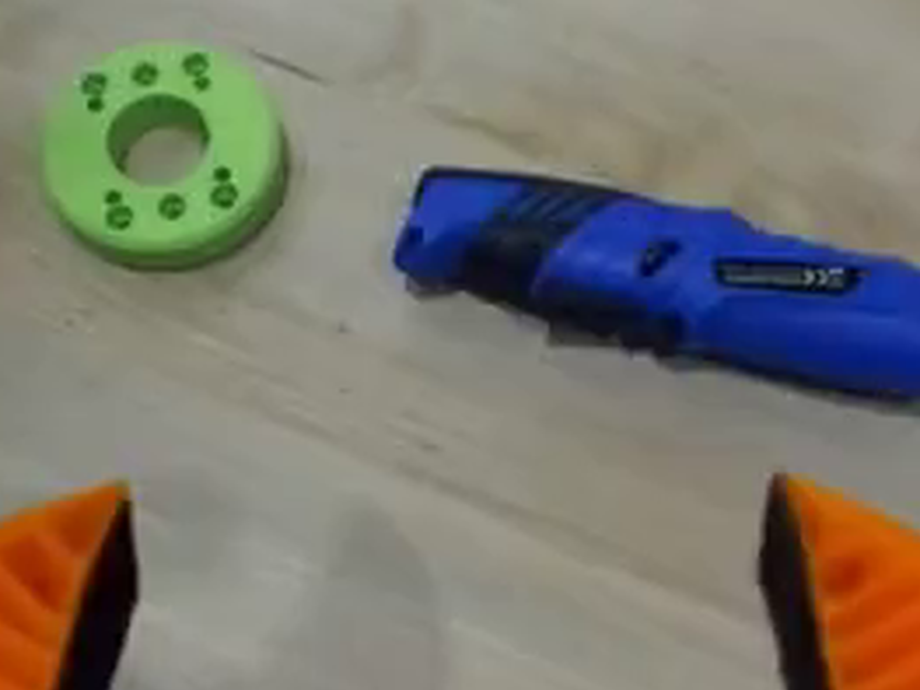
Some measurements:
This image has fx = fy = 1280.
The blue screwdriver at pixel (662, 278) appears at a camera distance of 42.9 centimeters.
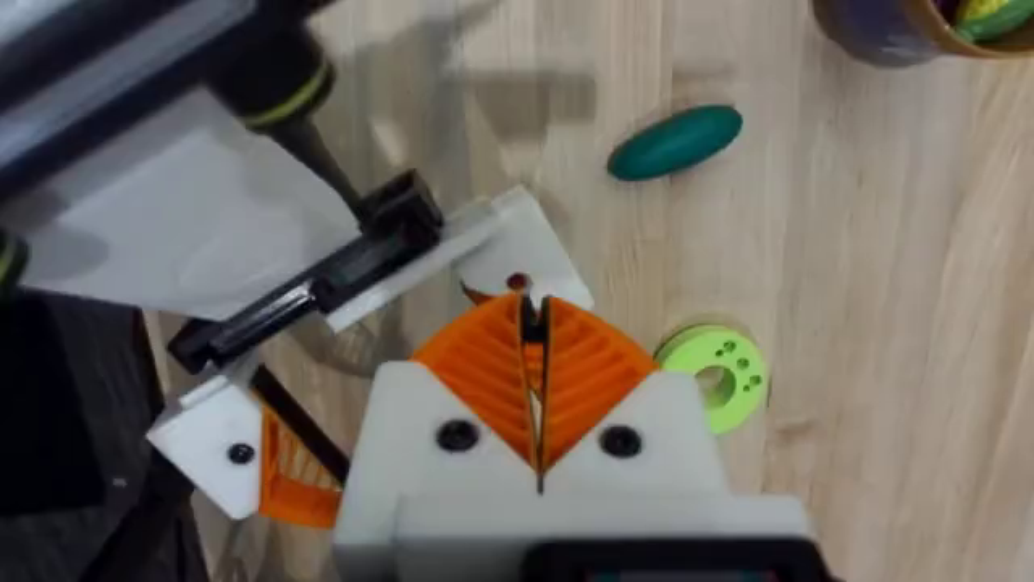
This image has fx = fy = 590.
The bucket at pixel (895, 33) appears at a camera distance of 34.7 centimeters.
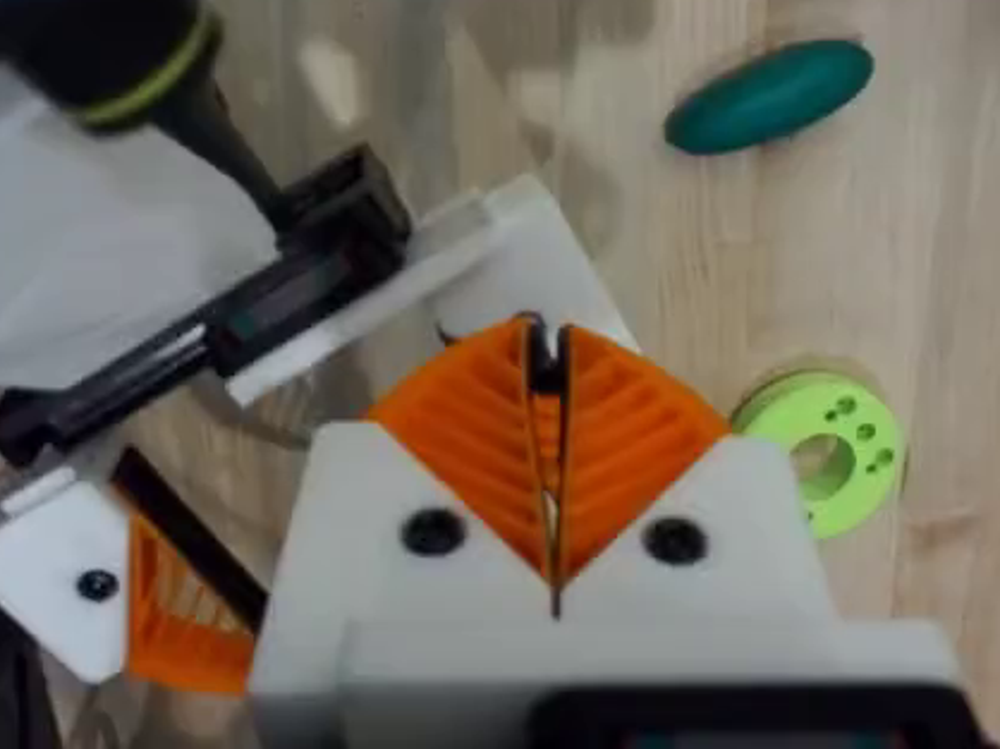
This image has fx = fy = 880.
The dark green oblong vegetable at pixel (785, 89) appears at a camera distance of 36.2 centimeters.
